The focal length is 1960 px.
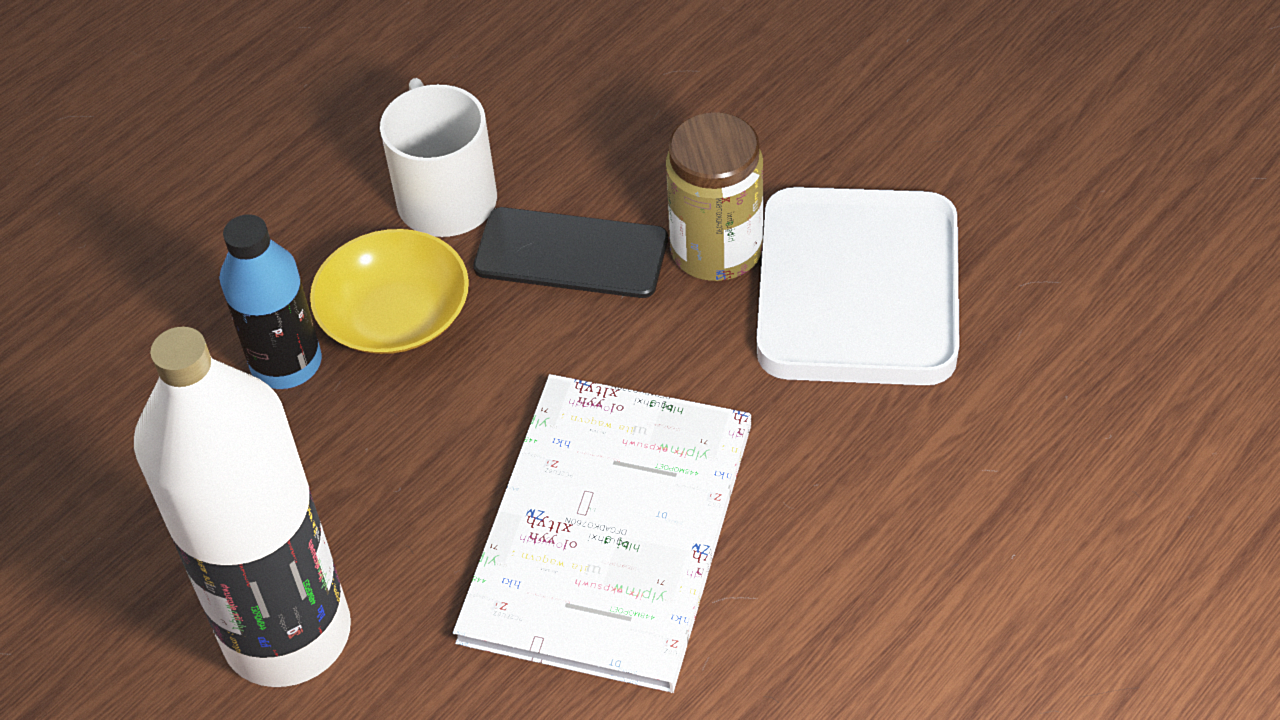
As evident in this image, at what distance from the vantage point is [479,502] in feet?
4.514

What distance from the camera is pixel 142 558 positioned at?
1.361 metres

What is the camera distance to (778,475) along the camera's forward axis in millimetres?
1378

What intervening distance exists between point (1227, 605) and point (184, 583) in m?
0.705

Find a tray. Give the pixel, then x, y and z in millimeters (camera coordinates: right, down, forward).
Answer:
[859,286], at (165, -55, 1474)

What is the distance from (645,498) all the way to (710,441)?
65 mm

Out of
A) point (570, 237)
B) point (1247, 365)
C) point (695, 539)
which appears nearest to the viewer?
point (695, 539)

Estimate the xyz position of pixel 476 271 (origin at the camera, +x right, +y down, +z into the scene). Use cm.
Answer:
(-12.5, -6.8, 149.6)

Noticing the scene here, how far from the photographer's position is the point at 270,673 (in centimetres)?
128.0

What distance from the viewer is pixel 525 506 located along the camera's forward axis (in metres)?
1.354

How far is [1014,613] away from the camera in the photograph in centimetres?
130.3

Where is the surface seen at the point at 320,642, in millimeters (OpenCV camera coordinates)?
(-208, 184, 1277)

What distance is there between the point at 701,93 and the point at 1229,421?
503 mm

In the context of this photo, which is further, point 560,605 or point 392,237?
point 392,237

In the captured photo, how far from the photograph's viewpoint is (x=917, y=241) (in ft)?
4.916

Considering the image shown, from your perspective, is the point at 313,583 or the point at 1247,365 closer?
the point at 313,583

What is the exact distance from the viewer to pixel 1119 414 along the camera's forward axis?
1396 millimetres

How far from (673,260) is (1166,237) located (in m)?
0.377

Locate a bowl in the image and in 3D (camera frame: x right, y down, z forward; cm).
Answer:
(389,291), at (-19.1, -5.2, 149.1)
